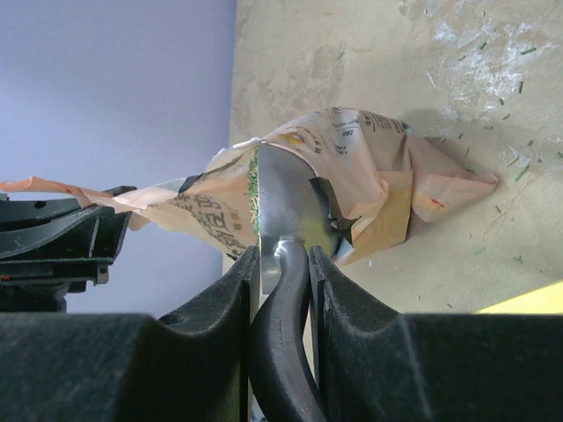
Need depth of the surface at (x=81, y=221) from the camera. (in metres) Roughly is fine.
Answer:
That's 0.28 m.
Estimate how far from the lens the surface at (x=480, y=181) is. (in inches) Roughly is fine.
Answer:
The camera is 10 in from the surface at (x=480, y=181).
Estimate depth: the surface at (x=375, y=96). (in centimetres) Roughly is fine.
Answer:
Roughly 37 cm from the viewpoint.
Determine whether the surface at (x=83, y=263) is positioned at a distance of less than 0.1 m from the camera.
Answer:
Nope
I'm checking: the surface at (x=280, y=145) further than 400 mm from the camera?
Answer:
Nope
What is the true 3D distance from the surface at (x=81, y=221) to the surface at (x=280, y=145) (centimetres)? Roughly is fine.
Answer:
Roughly 20 cm in a straight line.
